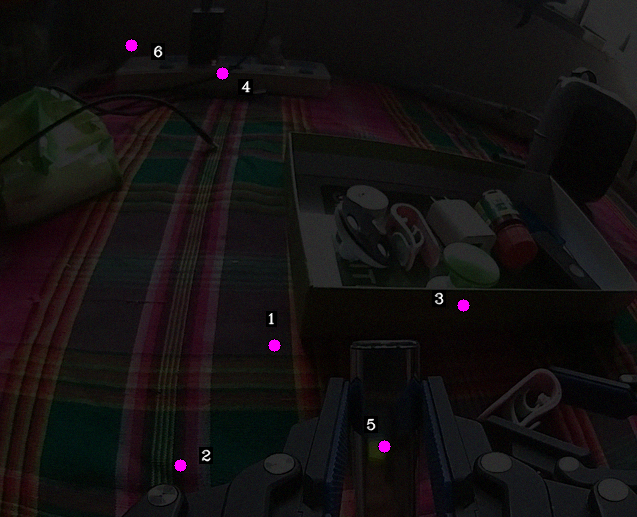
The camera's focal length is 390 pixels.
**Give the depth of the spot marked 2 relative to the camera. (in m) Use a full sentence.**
Seen from the camera, the spot marked 2 lies at a depth of 0.127 m.

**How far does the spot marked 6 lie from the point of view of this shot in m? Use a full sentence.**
Measured from the camera, the spot marked 6 is 0.495 m away.

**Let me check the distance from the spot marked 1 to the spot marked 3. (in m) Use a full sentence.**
The segment joining the spot marked 1 and the spot marked 3 has a length of 0.093 m.

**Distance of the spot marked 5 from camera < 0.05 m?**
No.

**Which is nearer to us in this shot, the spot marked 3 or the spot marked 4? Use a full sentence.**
Out of the spot marked 3 and the spot marked 4, closest to the camera is the spot marked 3.

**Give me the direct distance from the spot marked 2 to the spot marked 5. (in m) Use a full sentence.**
A string stretched from the spot marked 2 to the spot marked 5 would measure 0.080 m.

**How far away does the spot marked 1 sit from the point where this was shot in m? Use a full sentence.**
The depth of the spot marked 1 is 0.175 m.

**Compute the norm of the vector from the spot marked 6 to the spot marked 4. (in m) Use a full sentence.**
The distance from the spot marked 6 to the spot marked 4 is 0.258 m.

